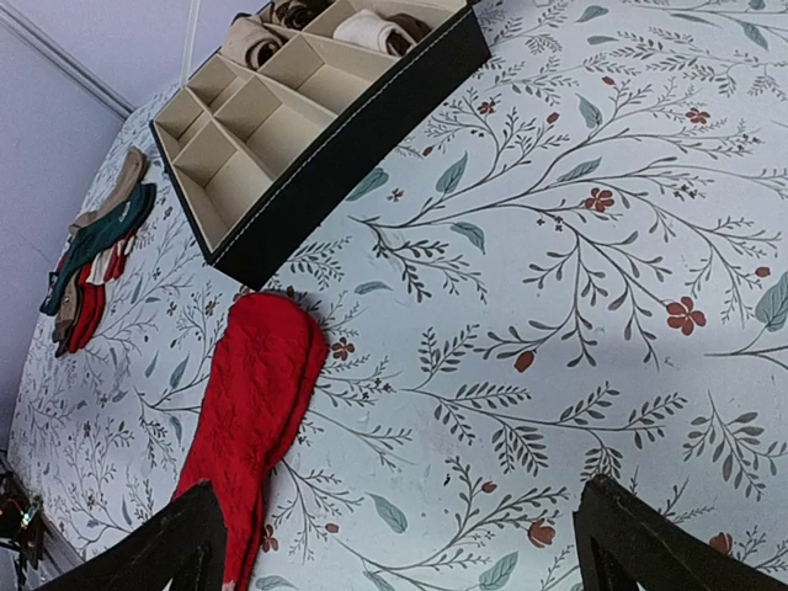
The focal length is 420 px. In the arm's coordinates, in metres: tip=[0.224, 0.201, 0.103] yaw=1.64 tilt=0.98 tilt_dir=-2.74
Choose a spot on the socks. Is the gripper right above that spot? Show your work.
Socks: pixel (253, 406)
Going straight down, the gripper lands at: (494, 493)
Error right in the image ≈ -0.135 m
Error up in the image ≈ 0.049 m
Image right, in the arm's axes = (cos(yaw), sin(yaw)) = (cos(1.64), sin(1.64)) = (-0.069, 0.998)
Image up, in the arm's axes = (-sin(yaw), cos(yaw)) = (-0.998, -0.069)
Move = error right × image right + error up × image up = -0.135 × (-0.069, 0.998) + 0.049 × (-0.998, -0.069) = (-0.040, -0.138) m
Target = tip + move = (0.224, 0.201) + (-0.040, -0.138) = (0.184, 0.063) m
Length of the move = √((-0.040)² + (-0.138)²) = 0.144 m
Lined up (within 0.02 m)? 0.144 ≥ 0.02, so no
